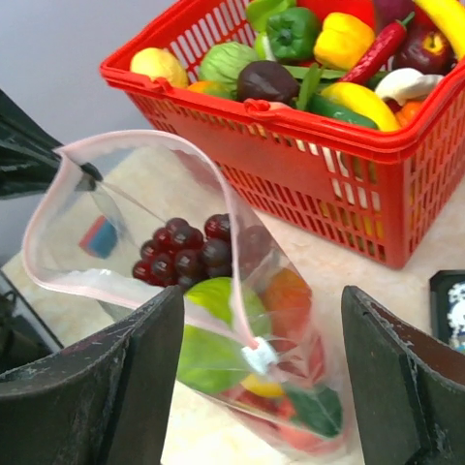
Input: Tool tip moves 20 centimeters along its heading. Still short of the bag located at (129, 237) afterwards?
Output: no
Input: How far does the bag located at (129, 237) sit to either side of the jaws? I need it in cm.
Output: 9.6 to the left
